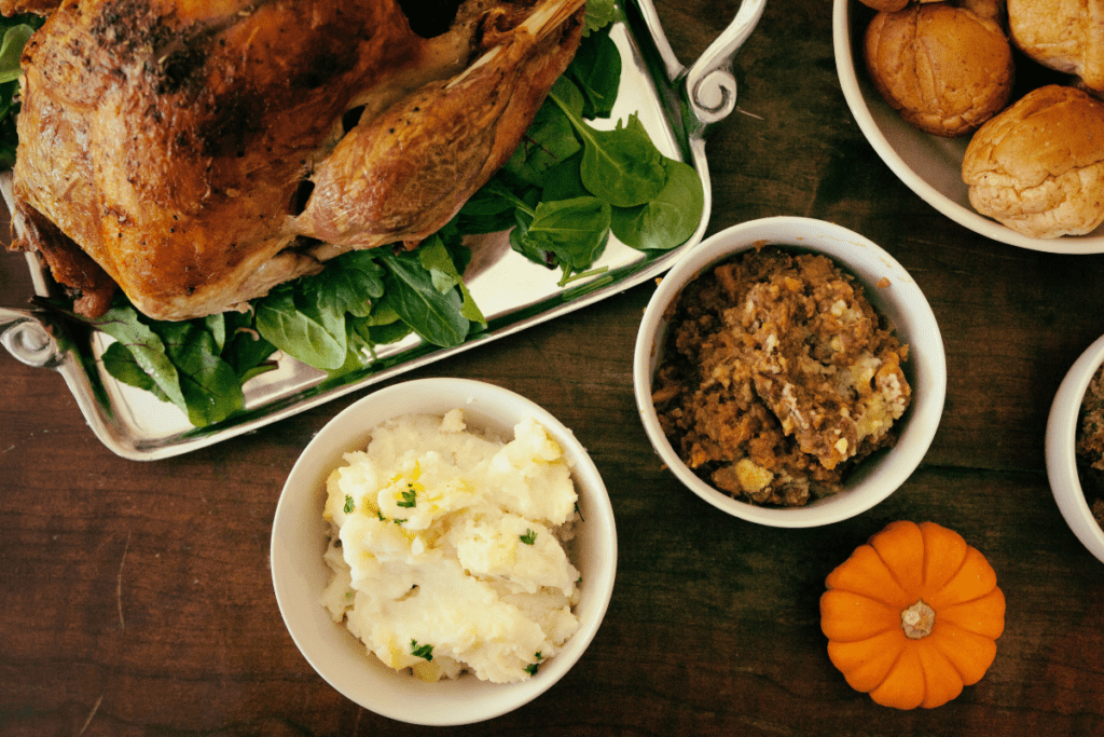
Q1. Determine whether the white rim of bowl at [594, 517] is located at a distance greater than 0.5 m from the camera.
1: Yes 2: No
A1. 2

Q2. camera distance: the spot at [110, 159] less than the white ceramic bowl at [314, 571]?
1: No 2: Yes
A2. 2

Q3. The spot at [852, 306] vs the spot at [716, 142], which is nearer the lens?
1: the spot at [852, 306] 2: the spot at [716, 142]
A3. 1

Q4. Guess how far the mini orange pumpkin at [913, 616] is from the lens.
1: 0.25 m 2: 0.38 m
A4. 2

